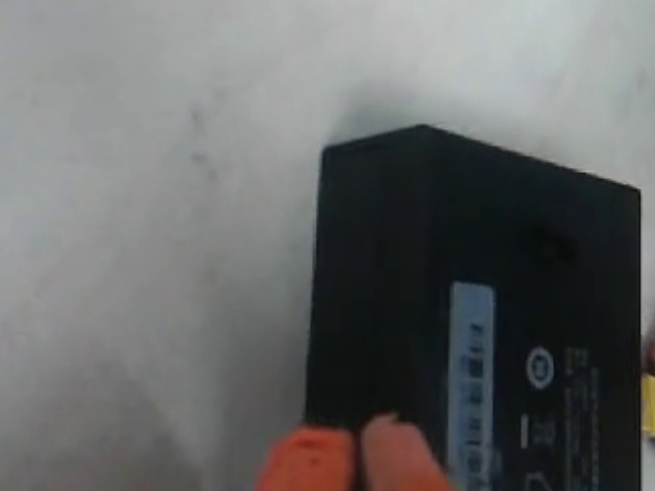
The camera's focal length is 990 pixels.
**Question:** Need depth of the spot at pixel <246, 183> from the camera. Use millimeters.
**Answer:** 143

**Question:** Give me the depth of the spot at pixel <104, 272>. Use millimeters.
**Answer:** 128

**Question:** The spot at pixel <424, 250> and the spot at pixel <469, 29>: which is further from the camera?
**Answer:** spot at pixel <469, 29>

